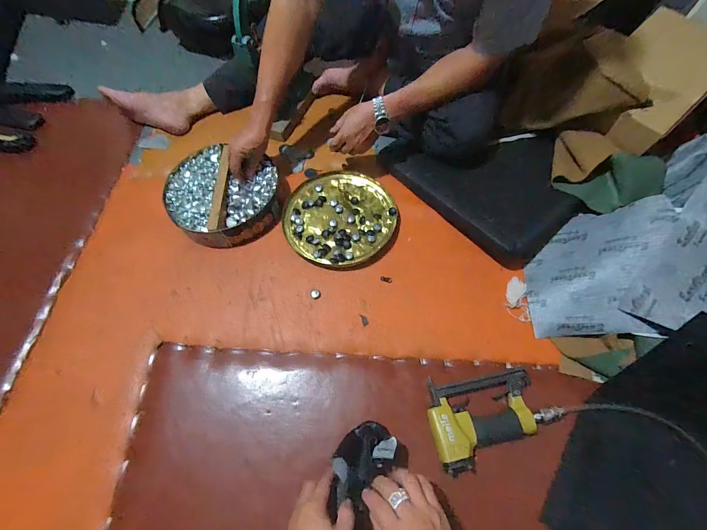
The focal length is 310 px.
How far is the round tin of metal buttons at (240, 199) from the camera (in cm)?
73.9
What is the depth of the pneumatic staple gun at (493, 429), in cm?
54.0
